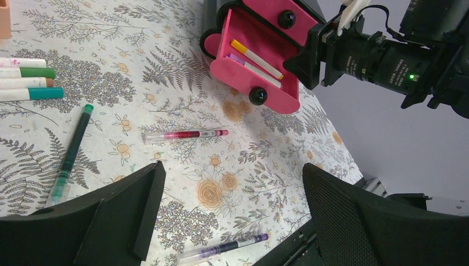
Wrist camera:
1. If you scanned the image starting at its left edge, which would you reach last, the pink pen at (150, 138) or the green pen at (61, 188)?
the pink pen
2. In which direction, rightward or leftward from the camera, would a sideways sweep of the pink pen at (150, 138) bring it into contact with the green pen at (61, 188)?
leftward
